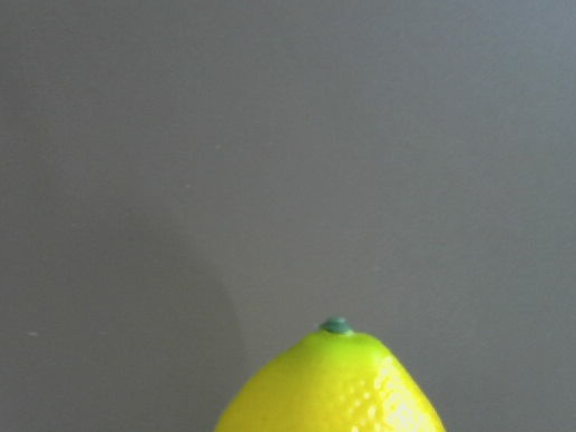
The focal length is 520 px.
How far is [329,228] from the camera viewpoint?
0.610ft

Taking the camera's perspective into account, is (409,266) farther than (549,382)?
No

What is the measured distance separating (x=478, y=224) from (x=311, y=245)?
70 millimetres

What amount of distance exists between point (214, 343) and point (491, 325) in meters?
0.115

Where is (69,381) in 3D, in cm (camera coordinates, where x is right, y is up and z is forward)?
(-7.0, -5.3, 16.4)

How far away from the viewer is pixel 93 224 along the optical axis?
0.528ft

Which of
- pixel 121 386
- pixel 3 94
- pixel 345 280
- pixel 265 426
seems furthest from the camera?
pixel 345 280

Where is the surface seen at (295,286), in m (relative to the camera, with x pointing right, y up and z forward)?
(0.003, -0.025, 0.184)

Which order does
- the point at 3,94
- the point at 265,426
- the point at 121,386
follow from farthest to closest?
the point at 121,386 > the point at 3,94 > the point at 265,426

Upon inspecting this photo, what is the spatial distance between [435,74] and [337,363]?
0.124 meters

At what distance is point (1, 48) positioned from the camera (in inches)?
5.84

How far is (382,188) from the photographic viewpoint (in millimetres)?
190

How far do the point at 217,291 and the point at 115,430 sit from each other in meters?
0.057

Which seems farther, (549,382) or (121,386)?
(549,382)

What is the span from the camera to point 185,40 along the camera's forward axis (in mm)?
163

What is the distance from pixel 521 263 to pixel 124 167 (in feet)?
0.525

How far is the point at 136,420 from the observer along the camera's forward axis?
17.2 centimetres

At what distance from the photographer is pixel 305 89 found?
0.580 ft

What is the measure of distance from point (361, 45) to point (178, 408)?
14.0 centimetres

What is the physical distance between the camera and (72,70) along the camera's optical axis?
0.154 meters

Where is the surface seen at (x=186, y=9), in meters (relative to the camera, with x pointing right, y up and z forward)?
(-0.031, 0.064, 0.162)

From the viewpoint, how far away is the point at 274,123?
0.175 meters

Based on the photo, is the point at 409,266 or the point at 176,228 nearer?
the point at 176,228
